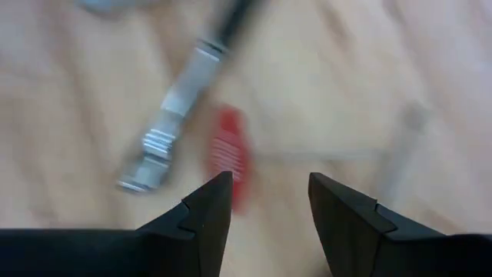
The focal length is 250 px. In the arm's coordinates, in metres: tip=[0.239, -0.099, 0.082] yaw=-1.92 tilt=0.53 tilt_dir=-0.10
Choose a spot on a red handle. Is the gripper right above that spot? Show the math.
Red handle: pixel (229, 154)
Where the gripper would land: (277, 183)
Offset right in the image ≈ -0.037 m
Offset up in the image ≈ 0.023 m
Image right, in the arm's axes = (cos(yaw), sin(yaw)) = (cos(-1.92), sin(-1.92)) = (-0.342, -0.940)
Image up, in the arm's axes = (-sin(yaw), cos(yaw)) = (0.940, -0.342)
Move = offset right × image right + offset up × image up = -0.037 × (-0.342, -0.940) + 0.023 × (0.940, -0.342) = (0.034, 0.027) m
Target = tip + move = (0.239, -0.099) + (0.034, 0.027) = (0.273, -0.072) m
Distance to move = √(0.034² + 0.027²) = 0.043 m
Lined up (within 0.02 m)? 0.043 ≥ 0.02, so no
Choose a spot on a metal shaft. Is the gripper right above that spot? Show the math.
Metal shaft: pixel (173, 131)
Where the gripper would land: (277, 183)
Offset right in the image ≈ -0.076 m
Offset up in the image ≈ 0.038 m
Image right, in the arm's axes = (cos(yaw), sin(yaw)) = (cos(-1.92), sin(-1.92)) = (-0.342, -0.940)
Image up, in the arm's axes = (-sin(yaw), cos(yaw)) = (0.940, -0.342)
Move = offset right × image right + offset up × image up = -0.076 × (-0.342, -0.940) + 0.038 × (0.940, -0.342) = (0.062, 0.058) m
Target = tip + move = (0.239, -0.099) + (0.062, 0.058) = (0.301, -0.041) m
Distance to move = √(0.062² + 0.058²) = 0.085 m
Lined up (within 0.02 m)? 0.085 ≥ 0.02, so no
